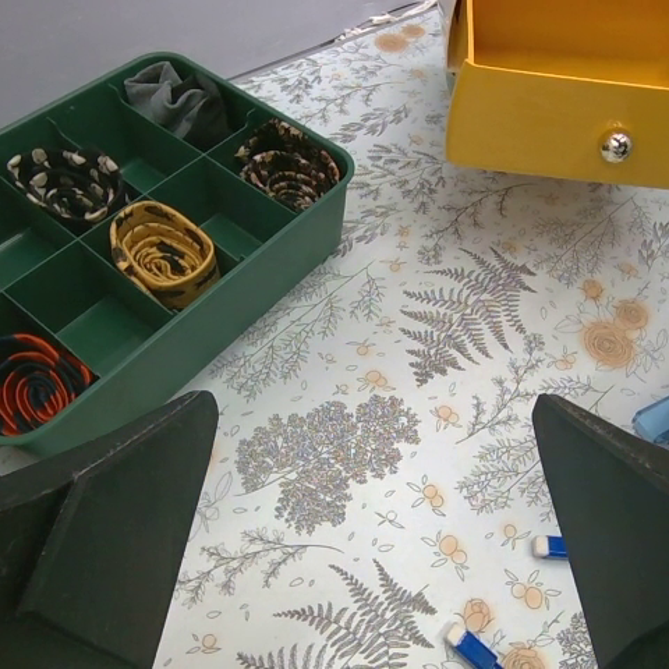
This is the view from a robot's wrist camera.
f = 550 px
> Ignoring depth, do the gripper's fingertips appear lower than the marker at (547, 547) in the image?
No
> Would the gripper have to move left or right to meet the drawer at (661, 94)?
Right
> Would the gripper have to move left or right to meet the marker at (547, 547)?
Right
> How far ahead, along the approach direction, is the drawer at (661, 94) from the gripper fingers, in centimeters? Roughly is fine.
26 centimeters
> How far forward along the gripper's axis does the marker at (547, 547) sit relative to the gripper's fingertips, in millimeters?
40 millimeters
